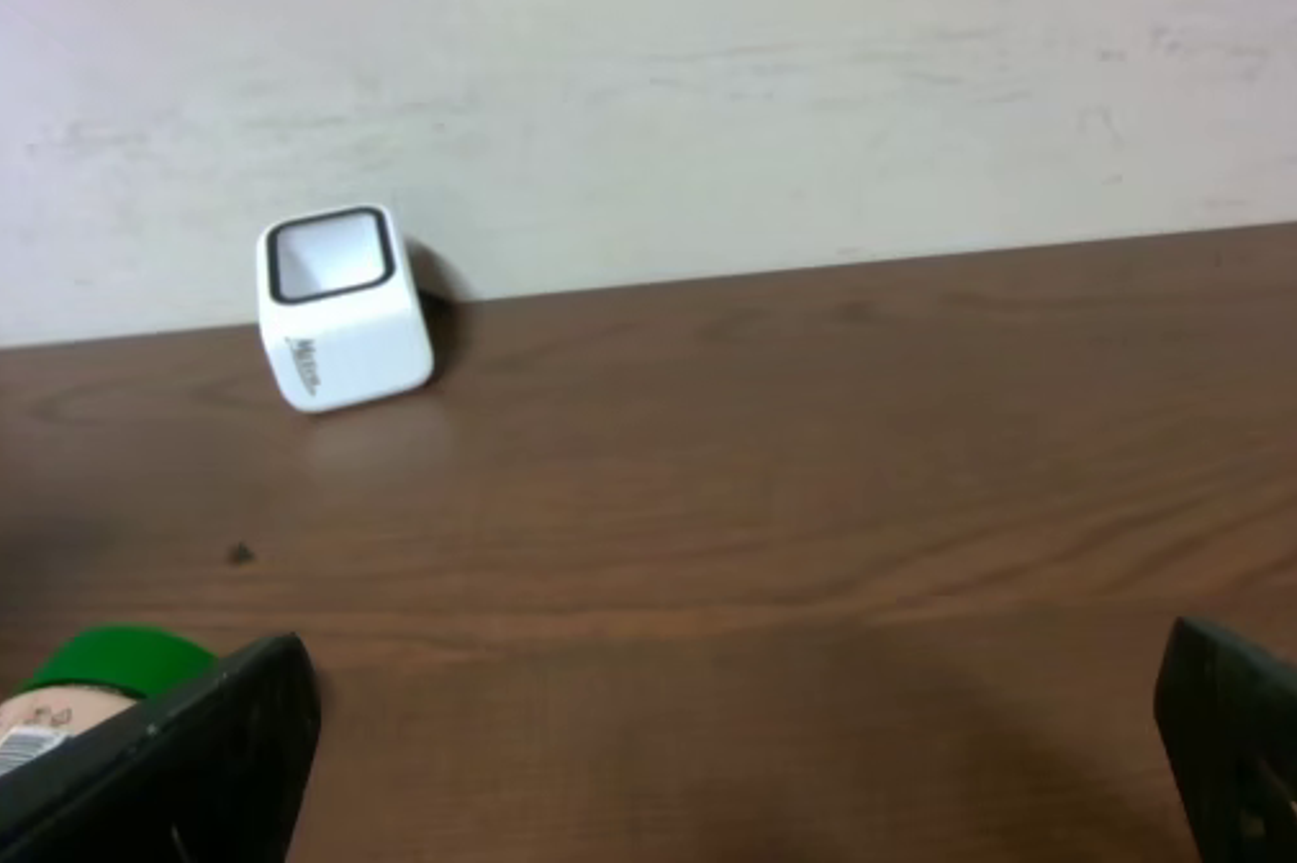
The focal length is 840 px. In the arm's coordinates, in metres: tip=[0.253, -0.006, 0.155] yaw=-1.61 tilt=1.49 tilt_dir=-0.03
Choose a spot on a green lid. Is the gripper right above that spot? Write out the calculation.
Green lid: at (129, 658)
Going straight down, the gripper lands: below the picture
Error right in the picture ~ -0.191 m
Error up in the picture ~ 0.111 m
Picture right, in the arm's axes = (cos(yaw), sin(yaw)) = (cos(-1.61), sin(-1.61)) = (-0.039, -0.999)
Picture up, in the arm's axes = (-sin(yaw), cos(yaw)) = (0.999, -0.039)
Move = error right * picture right + error up * picture up = -0.191 * (-0.039, -0.999) + 0.111 * (0.999, -0.039) = (0.118, 0.186) m
New position = tip + move = (0.253, -0.006) + (0.118, 0.186) = (0.371, 0.180) m
Length of the move = sqrt(0.118**2 + 0.186**2) = 0.220 m
Lined up (within 0.02 m)? 0.220 >= 0.02, so no
